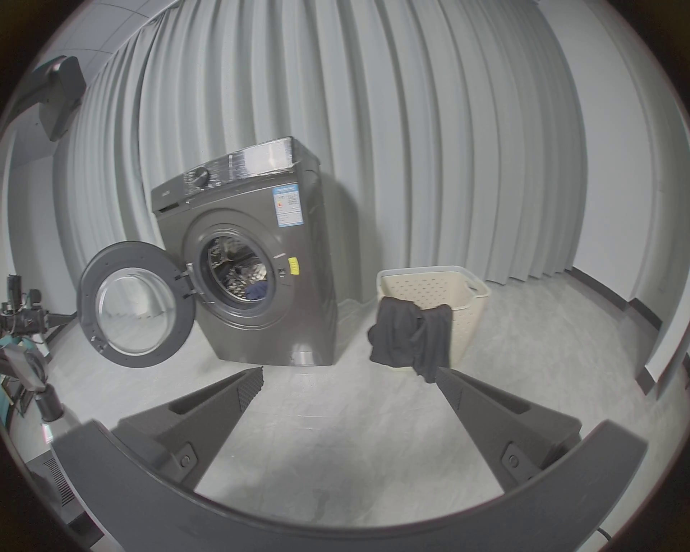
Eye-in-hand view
The extra depth of the spot at pixel column 493, row 279 over the spot at pixel column 229, row 171 is 75 cm.
The extra depth of the spot at pixel column 345, row 162 over the spot at pixel column 373, row 423 is 35 cm.
The extra depth of the spot at pixel column 496, row 260 over the spot at pixel column 405, row 411 is 57 cm.
The camera is separated from the spot at pixel column 292, row 290 by 60 cm.
Between the spot at pixel column 292, row 290 and the spot at pixel column 496, row 260, the distance is 137 cm.
The distance of the spot at pixel column 229, row 171 from the spot at pixel column 493, row 279 is about 165 cm.
In the real scene, the spot at pixel column 373, row 423 and the spot at pixel column 405, row 411 are separated by 12 cm, point to point.
